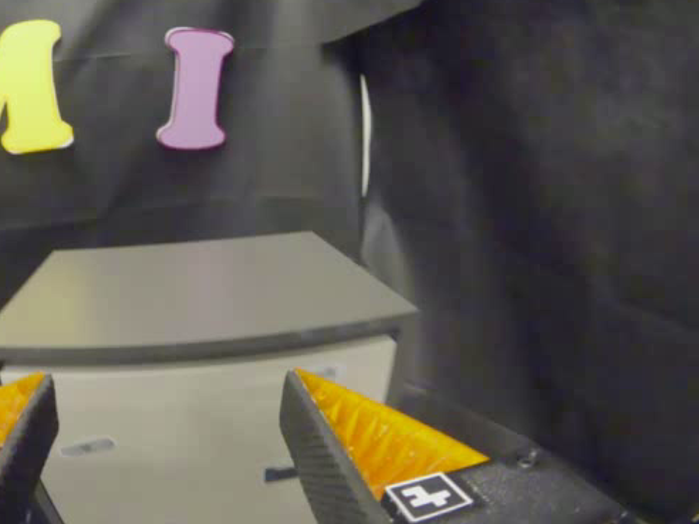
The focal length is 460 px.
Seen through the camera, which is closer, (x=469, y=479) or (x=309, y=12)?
(x=469, y=479)

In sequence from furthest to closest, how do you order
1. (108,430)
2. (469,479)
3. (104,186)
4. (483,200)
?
(483,200) → (104,186) → (108,430) → (469,479)

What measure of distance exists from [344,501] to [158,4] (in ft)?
1.763

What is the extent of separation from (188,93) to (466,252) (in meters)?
0.430

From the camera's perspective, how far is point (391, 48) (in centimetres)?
56.8

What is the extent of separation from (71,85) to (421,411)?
2.339 feet

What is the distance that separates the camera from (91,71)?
395mm

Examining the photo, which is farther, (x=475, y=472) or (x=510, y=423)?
(x=510, y=423)

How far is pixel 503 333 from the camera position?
0.618m

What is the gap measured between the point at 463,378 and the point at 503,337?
0.330 ft

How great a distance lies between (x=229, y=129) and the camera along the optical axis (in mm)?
494

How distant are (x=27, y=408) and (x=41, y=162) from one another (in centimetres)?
42.3

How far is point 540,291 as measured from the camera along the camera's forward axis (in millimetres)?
567

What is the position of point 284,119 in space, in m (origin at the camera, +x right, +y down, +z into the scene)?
(-0.071, -0.193, 0.521)

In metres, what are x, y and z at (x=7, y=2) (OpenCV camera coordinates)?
(-0.348, -0.329, 0.315)

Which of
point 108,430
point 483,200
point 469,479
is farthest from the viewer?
point 483,200

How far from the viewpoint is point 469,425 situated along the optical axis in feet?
2.124

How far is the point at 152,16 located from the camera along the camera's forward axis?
404 millimetres

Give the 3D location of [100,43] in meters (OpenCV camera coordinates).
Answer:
(-0.255, -0.274, 0.387)

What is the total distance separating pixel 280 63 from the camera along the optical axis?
494 millimetres

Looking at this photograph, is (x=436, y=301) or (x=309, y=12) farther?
(x=436, y=301)

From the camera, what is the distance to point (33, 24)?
338 mm

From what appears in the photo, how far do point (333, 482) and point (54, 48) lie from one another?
517 millimetres
